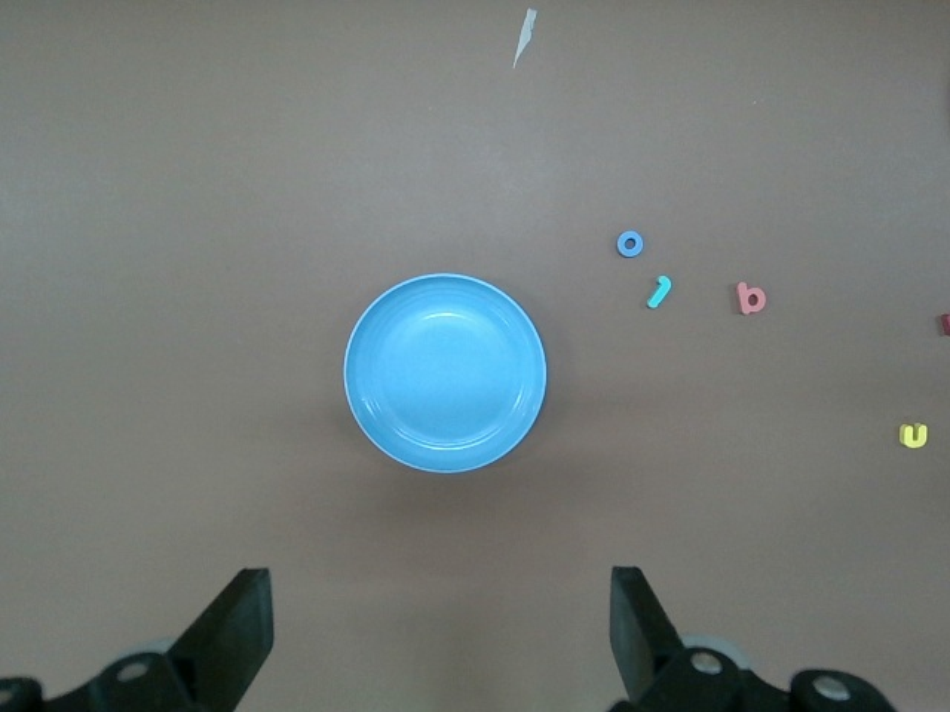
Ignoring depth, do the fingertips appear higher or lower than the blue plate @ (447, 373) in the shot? In the shot, the fingertips appear lower than the blue plate @ (447, 373).
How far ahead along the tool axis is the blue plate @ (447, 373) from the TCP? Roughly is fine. Still 17 in.
